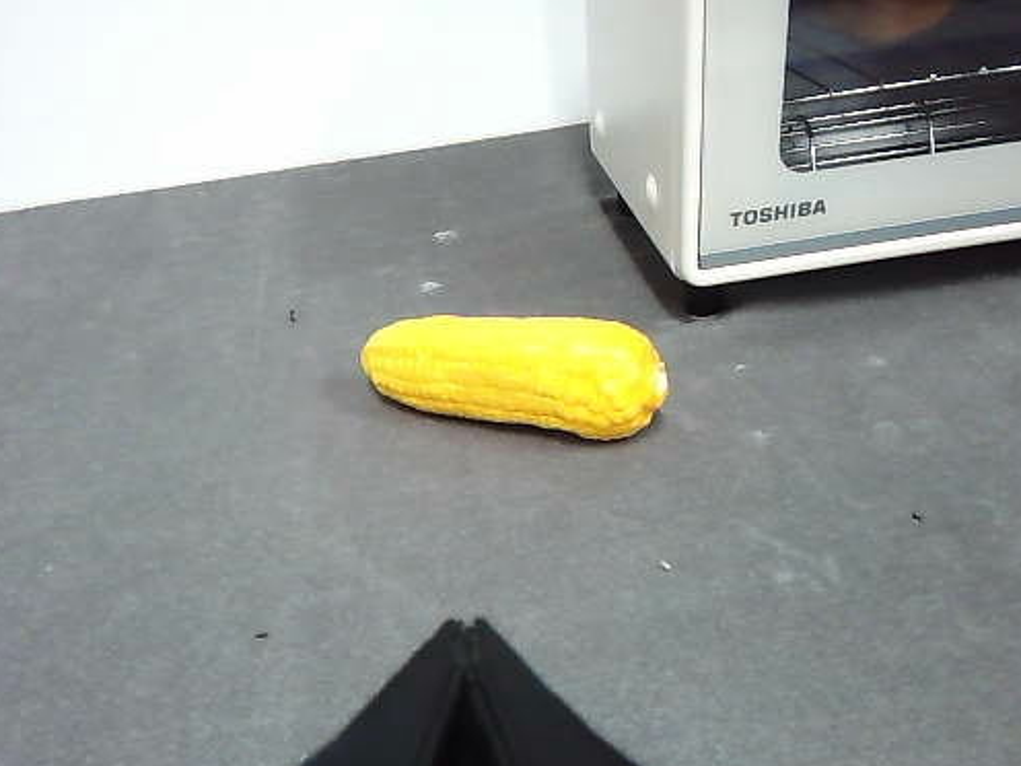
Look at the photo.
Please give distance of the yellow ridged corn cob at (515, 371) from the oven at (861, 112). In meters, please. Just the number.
0.175

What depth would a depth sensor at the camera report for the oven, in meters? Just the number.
0.374

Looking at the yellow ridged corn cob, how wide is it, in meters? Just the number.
0.043

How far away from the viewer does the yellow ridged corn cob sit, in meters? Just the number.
0.356

